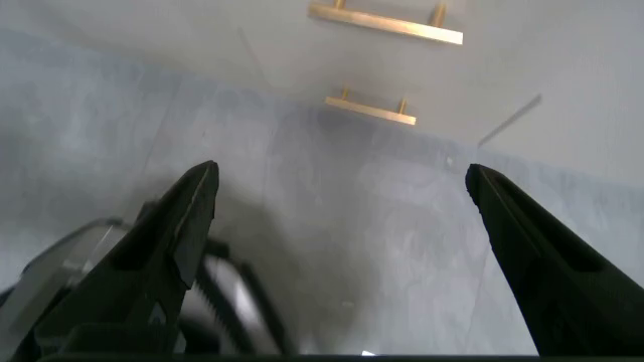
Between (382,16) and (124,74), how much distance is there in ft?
2.324

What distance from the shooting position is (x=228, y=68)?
0.592m

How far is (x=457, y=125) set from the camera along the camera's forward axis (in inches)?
21.00

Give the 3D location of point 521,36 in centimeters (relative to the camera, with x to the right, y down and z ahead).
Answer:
(19.1, -13.6, 31.5)

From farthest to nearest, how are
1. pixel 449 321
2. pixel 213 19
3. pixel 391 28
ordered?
pixel 449 321, pixel 213 19, pixel 391 28

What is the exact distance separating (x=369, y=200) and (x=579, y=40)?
436 mm

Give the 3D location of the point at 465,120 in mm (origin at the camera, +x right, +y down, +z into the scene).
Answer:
(221, -91, 507)

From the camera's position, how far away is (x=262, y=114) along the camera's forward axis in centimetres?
73.4

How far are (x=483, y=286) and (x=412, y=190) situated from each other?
0.737 ft

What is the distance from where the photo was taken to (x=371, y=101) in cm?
53.1

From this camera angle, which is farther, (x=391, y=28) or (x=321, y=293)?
(x=321, y=293)

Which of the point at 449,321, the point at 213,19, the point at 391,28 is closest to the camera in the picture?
the point at 391,28

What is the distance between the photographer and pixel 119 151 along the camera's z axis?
0.754m

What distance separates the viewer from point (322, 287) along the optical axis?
0.671 m

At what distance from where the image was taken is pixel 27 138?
78.3 cm

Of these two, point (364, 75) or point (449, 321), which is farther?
point (449, 321)

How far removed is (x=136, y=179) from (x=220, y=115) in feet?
0.774

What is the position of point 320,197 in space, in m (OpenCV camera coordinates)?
(-0.002, 0.037, 0.687)

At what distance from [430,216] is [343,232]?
6.91 inches

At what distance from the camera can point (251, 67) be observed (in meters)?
0.557

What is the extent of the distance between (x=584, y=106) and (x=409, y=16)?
9.51 inches

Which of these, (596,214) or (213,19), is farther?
(596,214)

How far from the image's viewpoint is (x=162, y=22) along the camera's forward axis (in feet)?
1.647
